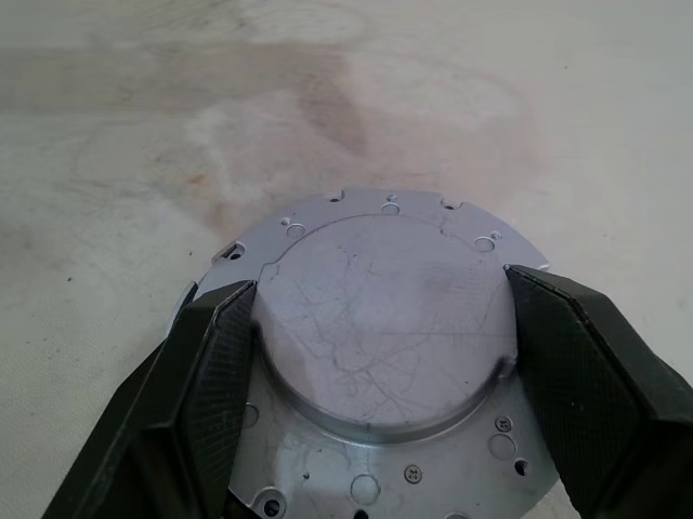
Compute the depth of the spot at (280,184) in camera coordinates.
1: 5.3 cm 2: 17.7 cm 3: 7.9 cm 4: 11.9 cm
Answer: 2
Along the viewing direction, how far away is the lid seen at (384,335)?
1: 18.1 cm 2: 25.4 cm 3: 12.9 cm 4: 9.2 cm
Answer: 4
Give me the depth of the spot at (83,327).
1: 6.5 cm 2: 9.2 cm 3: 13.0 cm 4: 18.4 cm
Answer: 3
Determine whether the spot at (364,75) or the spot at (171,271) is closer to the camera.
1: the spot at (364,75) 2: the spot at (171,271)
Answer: 2
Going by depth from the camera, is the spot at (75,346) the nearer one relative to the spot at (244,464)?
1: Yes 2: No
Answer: 2
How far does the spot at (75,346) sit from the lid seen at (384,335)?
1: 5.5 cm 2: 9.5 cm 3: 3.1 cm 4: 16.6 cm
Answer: 2
